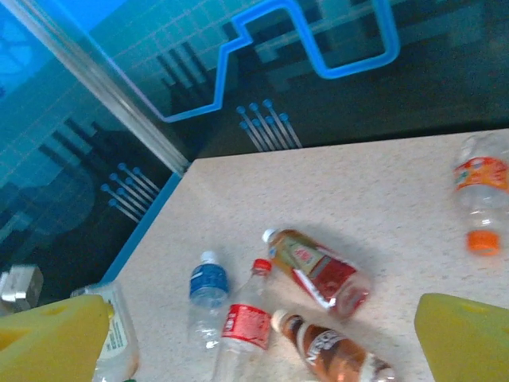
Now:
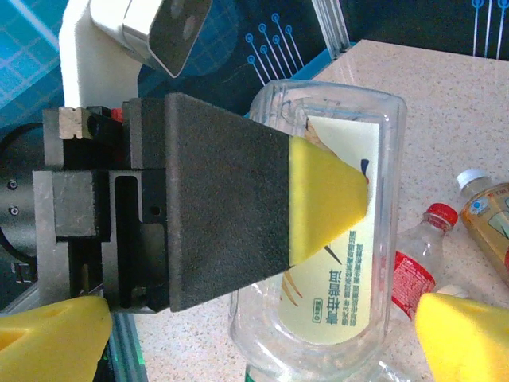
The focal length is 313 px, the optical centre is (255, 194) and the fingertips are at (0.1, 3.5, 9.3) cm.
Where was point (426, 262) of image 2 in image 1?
[258, 302]
